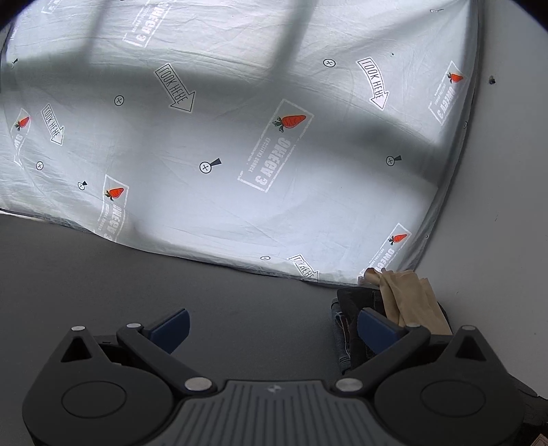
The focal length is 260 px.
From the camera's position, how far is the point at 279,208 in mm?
644

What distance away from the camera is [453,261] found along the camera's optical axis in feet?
2.010

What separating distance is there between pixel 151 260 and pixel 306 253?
1.445 feet

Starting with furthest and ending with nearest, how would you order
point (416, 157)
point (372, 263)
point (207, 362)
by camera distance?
point (372, 263)
point (416, 157)
point (207, 362)

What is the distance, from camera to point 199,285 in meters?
0.625

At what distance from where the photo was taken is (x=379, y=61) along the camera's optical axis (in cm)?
48.1

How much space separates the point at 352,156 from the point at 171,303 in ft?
1.840

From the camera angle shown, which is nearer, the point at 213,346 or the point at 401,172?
the point at 213,346

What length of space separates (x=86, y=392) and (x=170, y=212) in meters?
0.625

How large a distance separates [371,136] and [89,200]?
0.799 metres

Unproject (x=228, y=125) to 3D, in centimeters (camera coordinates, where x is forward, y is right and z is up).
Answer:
(52.4, -10.1, 28.3)

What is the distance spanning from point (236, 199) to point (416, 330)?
0.566 metres

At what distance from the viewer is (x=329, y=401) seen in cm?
5.4

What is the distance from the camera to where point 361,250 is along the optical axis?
77.3 centimetres

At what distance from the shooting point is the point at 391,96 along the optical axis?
0.529 meters

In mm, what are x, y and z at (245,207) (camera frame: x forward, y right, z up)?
(629, -69, 108)

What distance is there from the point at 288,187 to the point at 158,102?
0.389 metres

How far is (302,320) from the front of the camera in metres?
0.624

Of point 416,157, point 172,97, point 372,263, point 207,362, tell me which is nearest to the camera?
point 207,362

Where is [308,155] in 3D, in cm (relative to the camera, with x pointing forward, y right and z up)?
(57.4, 8.1, 22.5)

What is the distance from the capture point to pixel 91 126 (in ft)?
1.580

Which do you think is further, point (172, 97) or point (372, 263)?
point (372, 263)

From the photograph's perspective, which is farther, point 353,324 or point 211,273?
point 211,273
